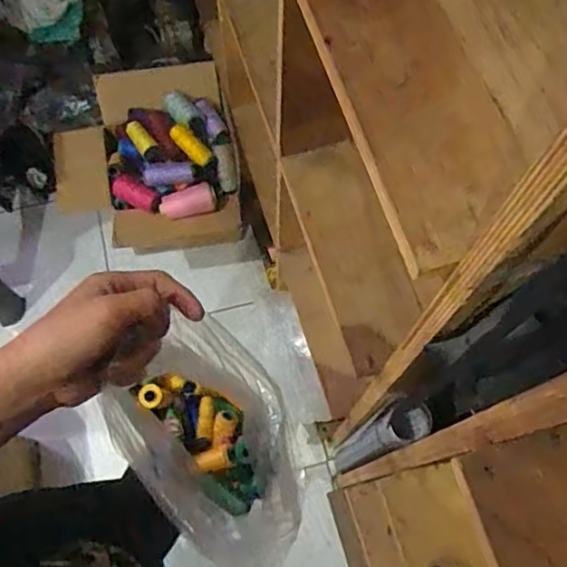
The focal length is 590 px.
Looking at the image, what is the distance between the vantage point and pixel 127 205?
1.255 meters

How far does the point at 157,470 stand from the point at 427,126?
17.53 inches

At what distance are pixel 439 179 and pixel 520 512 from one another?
0.768ft

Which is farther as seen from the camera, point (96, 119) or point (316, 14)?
point (96, 119)

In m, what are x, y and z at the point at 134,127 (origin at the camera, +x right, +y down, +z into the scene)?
(-0.326, -0.342, 1.285)

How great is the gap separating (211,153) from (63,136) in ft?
1.281

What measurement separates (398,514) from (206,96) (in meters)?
0.945

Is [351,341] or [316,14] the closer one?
[316,14]

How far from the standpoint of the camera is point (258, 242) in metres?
1.430

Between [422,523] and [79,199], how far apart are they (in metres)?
1.155

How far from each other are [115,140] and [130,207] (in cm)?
19.6

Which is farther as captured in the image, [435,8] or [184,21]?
[184,21]

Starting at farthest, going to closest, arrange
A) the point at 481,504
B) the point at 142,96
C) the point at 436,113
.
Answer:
the point at 142,96 → the point at 436,113 → the point at 481,504

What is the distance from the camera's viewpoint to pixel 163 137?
124.4cm

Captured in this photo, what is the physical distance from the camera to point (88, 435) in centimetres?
126.6

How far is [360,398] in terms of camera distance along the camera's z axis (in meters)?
0.872

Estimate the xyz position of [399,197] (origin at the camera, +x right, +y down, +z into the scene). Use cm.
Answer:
(8.4, -6.2, 42.6)

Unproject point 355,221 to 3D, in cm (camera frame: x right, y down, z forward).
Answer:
(9.3, -8.0, 75.8)

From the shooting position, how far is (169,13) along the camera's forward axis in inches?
56.44

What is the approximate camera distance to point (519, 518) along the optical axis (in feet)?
1.278

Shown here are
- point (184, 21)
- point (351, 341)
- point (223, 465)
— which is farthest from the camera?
point (184, 21)

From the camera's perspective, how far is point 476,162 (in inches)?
16.86

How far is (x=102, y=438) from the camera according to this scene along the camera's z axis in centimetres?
126.8
